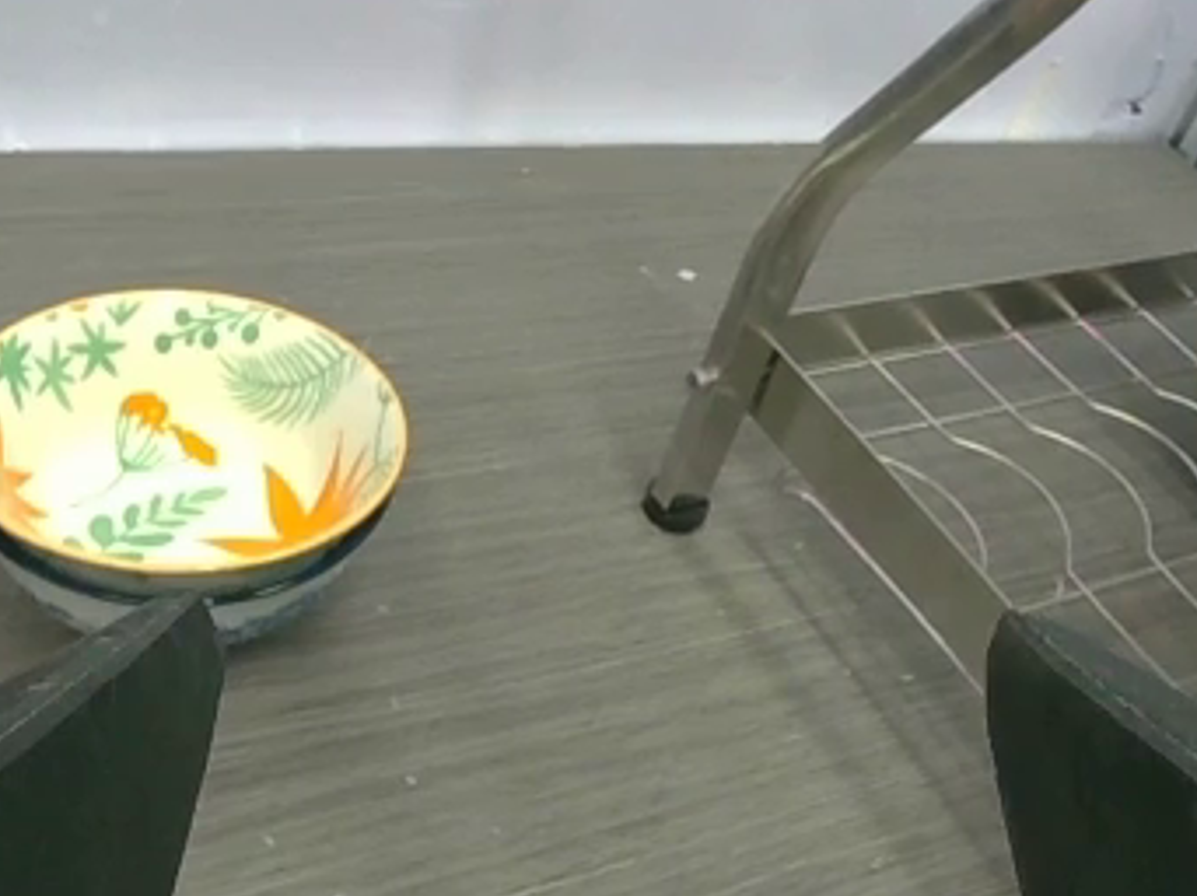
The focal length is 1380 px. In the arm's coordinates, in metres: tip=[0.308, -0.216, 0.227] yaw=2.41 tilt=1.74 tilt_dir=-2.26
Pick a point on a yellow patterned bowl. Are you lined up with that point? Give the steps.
Yellow patterned bowl: at (166, 442)
Spot straight below the gripper: below the image
Error right in the image ≈ -0.095 m
Error up in the image ≈ 0.224 m
Image right, in the arm's axes = (cos(yaw), sin(yaw)) = (cos(2.41), sin(2.41)) = (-0.744, 0.668)
Image up, in the arm's axes = (-sin(yaw), cos(yaw)) = (-0.668, -0.744)
Move = error right × image right + error up × image up = -0.095 × (-0.744, 0.668) + 0.224 × (-0.668, -0.744) = (-0.079, -0.230) m
New position = tip + move = (0.308, -0.216) + (-0.079, -0.230) = (0.229, -0.446) m
Length of the move = √((-0.079)² + (-0.230)²) = 0.243 m
Lined up (within 0.02 m)? 0.243 ≥ 0.02, so no
